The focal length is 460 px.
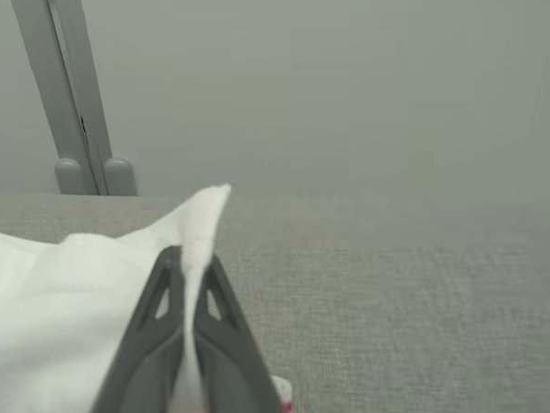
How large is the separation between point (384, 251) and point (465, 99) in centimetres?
35.7

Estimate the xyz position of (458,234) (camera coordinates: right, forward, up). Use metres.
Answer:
(0.104, 0.293, -0.017)

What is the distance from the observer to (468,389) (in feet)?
0.652

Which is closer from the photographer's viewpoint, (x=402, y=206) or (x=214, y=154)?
(x=402, y=206)

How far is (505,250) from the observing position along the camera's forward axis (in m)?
0.283

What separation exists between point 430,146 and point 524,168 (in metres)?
0.119

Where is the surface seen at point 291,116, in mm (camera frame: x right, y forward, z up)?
(18, 563, 106)

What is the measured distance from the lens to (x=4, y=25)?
0.475 metres

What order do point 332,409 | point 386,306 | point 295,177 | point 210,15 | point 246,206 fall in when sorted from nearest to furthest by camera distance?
point 332,409 < point 386,306 < point 246,206 < point 210,15 < point 295,177

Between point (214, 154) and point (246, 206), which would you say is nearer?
point (246, 206)

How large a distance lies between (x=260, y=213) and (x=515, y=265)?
140 mm

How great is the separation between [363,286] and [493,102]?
408 mm

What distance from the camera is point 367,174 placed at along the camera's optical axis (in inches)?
24.26

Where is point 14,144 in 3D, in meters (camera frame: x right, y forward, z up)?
(-0.351, 0.563, 0.087)

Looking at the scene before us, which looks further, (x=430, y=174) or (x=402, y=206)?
(x=430, y=174)

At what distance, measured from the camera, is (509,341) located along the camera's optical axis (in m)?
0.223

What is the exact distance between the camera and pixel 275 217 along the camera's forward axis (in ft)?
0.966

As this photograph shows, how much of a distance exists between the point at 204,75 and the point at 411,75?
226 millimetres

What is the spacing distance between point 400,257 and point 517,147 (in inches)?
16.17

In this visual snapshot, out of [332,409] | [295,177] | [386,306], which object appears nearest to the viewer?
[332,409]

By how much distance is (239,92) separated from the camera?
0.542 meters

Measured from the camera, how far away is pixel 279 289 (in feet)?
0.775

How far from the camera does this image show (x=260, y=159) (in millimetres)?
599
